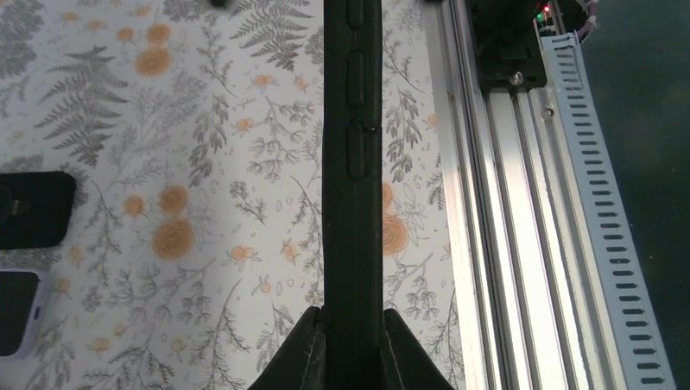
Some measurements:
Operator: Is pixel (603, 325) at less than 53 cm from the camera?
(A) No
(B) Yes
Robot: B
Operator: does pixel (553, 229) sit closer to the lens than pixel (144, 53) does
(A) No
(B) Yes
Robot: B
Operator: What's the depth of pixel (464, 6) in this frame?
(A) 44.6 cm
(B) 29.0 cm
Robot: A
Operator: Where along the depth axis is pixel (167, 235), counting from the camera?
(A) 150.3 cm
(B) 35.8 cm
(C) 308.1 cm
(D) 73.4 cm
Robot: B
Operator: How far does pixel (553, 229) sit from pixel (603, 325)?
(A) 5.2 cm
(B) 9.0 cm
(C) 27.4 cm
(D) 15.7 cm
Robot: B
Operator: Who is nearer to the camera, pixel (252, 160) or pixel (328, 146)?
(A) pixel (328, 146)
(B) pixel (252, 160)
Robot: A
